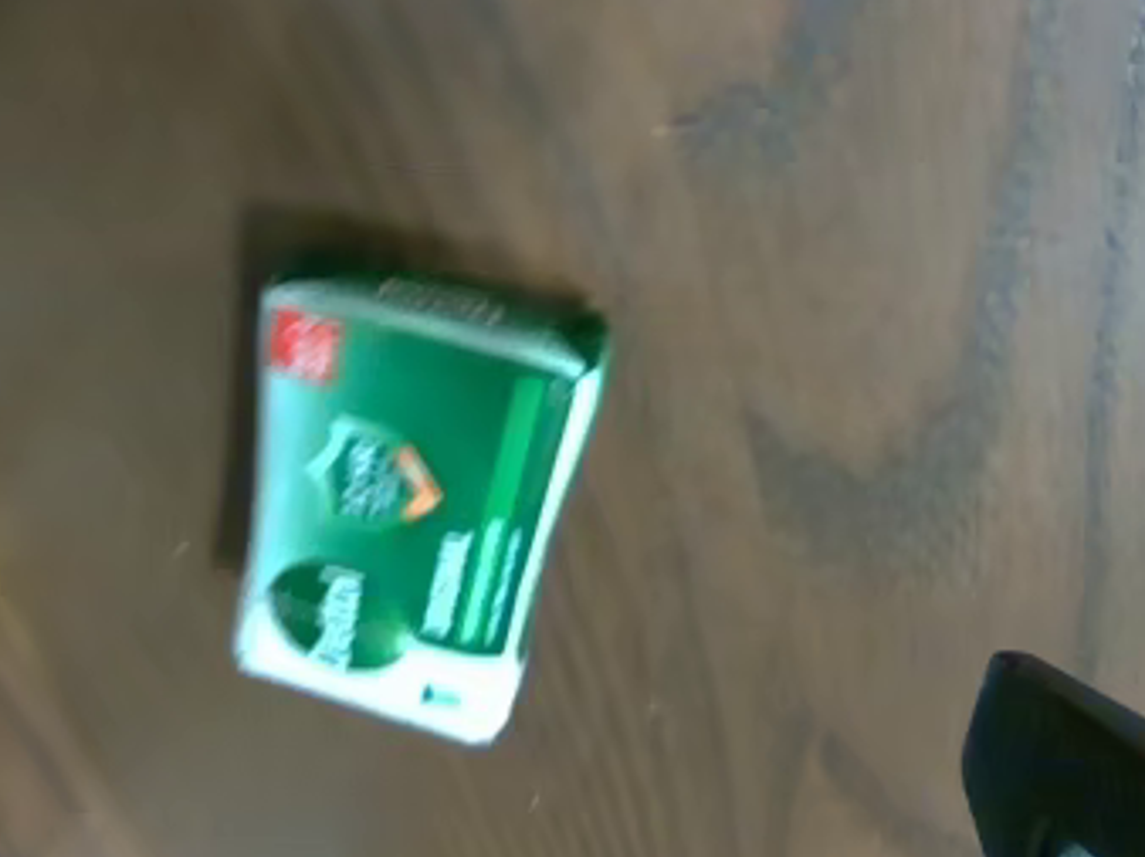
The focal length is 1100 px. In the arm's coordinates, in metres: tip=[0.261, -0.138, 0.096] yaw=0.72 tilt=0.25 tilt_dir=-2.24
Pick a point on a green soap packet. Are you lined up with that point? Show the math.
Green soap packet: at (428, 374)
Spot straight below the gripper: (584, 257)
Error right in the picture ≈ -0.021 m
Error up in the picture ≈ -0.012 m
Picture right, in the arm's axes = (cos(yaw), sin(yaw)) = (cos(0.72), sin(0.72)) = (0.752, 0.659)
Picture up, in the arm's axes = (-sin(yaw), cos(yaw)) = (-0.659, 0.752)
Move = error right × picture right + error up × picture up = -0.021 × (0.752, 0.659) + (-0.012) × (-0.659, 0.752) = (-0.008, -0.023) m
Target = tip + move = (0.261, -0.138) + (-0.008, -0.023) = (0.253, -0.161) m
Distance to move = √((-0.008)² + (-0.023)²) = 0.024 m
Lined up (within 0.02 m)? 0.024 ≥ 0.02, so no
